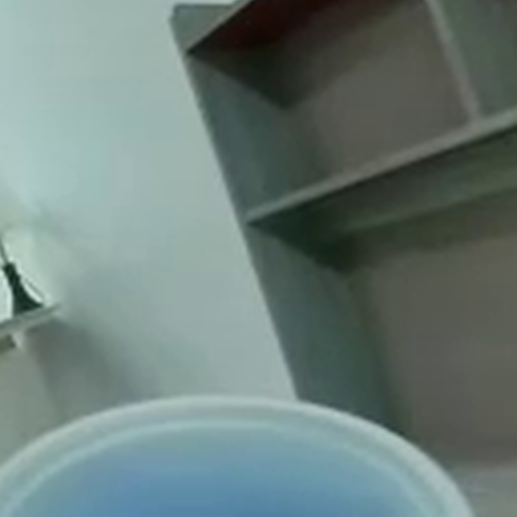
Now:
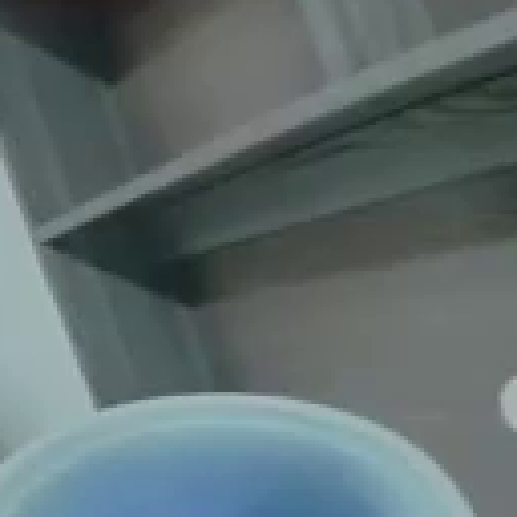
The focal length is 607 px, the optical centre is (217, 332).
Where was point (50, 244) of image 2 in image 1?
[251, 224]
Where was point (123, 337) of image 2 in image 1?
[300, 293]
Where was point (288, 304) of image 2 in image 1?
[422, 269]
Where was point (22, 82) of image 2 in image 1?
[229, 107]
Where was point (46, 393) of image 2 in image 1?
[213, 348]
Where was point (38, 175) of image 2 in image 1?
[243, 175]
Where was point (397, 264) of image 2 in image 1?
[502, 237]
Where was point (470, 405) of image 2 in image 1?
out of view
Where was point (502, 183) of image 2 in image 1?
out of view
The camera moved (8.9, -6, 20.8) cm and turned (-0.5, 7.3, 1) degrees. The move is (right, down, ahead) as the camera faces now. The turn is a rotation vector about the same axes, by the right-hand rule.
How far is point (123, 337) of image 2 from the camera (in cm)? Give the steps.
Match in image 1: (300, 293)
Lens distortion: small
Without the rotation = (300, 293) rotated by (0.5, -7.3, -1) degrees = (221, 287)
Shift in x = 221 - 123 = 98 px
Pixels from centre = 221 - 217 = 4 px
Depth = (focal length * move right - pixels from centre * move ahead) / shift = (607 * 8.9 - 4 * 20.8) / 98 = (5402.3 - 83.2) / 98 = 5319.1 / 98 = 54.3 cm
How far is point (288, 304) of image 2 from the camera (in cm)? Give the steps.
Match in image 1: (422, 269)
Lens distortion: too large to triangulate
Depth ≈ 51.0 cm
